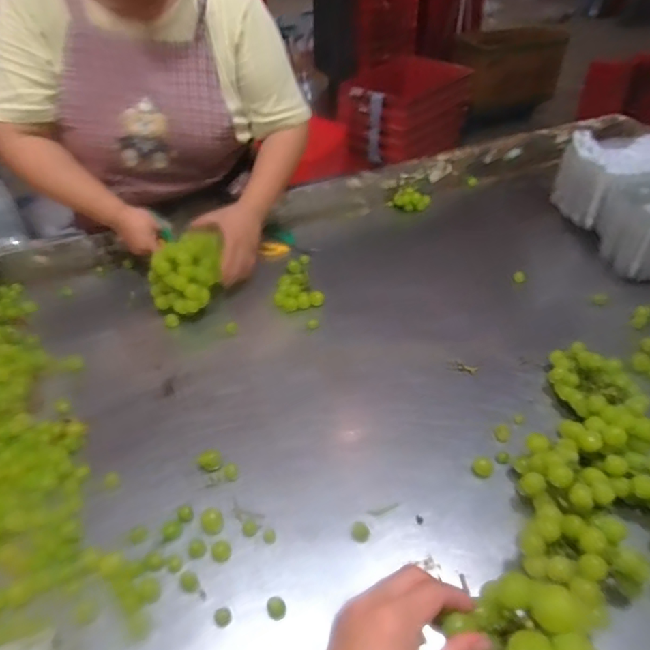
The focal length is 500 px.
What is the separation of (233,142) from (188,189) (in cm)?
12.9

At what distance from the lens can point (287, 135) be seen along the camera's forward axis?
1.032 metres

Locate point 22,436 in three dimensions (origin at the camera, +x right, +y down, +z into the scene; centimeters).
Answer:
(-43.2, 15.9, 70.1)

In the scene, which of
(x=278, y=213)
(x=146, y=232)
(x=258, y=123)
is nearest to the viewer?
(x=146, y=232)

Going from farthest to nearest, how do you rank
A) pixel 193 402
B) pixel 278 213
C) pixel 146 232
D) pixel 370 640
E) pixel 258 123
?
pixel 278 213 → pixel 258 123 → pixel 146 232 → pixel 193 402 → pixel 370 640

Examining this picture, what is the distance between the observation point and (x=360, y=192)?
4.165 feet

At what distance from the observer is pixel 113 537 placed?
23.70 inches

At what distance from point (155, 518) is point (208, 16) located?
852 mm

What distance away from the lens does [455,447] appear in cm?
71.9

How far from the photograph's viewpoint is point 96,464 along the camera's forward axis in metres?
0.676

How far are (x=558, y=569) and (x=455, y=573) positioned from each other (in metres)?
0.114

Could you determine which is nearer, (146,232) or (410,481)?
(410,481)

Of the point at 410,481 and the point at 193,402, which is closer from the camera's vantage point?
the point at 410,481

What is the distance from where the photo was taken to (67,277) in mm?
990

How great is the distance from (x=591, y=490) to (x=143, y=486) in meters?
0.550

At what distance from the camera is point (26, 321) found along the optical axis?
0.933 metres

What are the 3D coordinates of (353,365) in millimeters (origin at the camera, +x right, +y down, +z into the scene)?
(47, 68, 837)

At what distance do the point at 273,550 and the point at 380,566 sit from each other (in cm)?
13.3

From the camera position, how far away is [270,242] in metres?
1.115

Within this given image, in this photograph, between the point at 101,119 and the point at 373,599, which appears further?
the point at 101,119

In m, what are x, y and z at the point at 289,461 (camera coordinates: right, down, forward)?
(-0.051, 0.194, 0.709)

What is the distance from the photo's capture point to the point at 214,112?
0.930 metres

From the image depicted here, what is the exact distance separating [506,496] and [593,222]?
619mm
